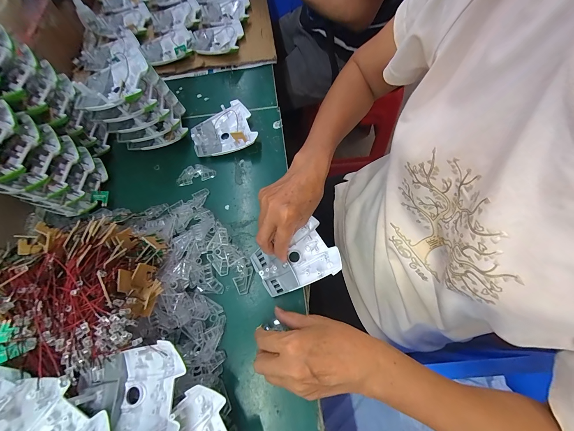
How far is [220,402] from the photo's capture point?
0.861ft

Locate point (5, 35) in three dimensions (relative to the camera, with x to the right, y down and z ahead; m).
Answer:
(-0.375, -0.239, 0.331)

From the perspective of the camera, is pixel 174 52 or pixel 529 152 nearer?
pixel 529 152

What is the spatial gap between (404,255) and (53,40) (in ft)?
2.547

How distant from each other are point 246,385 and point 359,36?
78.3 centimetres

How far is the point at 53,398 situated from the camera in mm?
234

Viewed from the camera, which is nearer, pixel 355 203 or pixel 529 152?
pixel 529 152

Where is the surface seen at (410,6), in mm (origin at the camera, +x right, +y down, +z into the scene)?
(138, -233, 277)

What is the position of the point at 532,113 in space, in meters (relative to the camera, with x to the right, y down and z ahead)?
(0.162, -0.067, 0.164)

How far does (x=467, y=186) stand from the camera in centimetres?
22.9

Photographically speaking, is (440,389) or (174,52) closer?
(440,389)

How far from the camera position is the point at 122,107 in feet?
1.193

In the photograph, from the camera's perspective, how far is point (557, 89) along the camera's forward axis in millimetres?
151

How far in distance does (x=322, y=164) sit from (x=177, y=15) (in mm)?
552

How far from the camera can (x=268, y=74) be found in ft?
1.667

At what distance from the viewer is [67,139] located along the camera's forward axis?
371 mm

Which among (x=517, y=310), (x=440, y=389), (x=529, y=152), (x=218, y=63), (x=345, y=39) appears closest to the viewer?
(x=529, y=152)

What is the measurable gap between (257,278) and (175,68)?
47.0 centimetres

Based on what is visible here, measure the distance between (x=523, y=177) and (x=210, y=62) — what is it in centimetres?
55.5

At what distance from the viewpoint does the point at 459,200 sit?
0.244 metres

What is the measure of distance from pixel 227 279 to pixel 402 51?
0.348 m

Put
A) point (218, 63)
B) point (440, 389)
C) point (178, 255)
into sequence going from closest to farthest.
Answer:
point (440, 389) < point (178, 255) < point (218, 63)

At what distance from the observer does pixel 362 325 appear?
0.438 metres
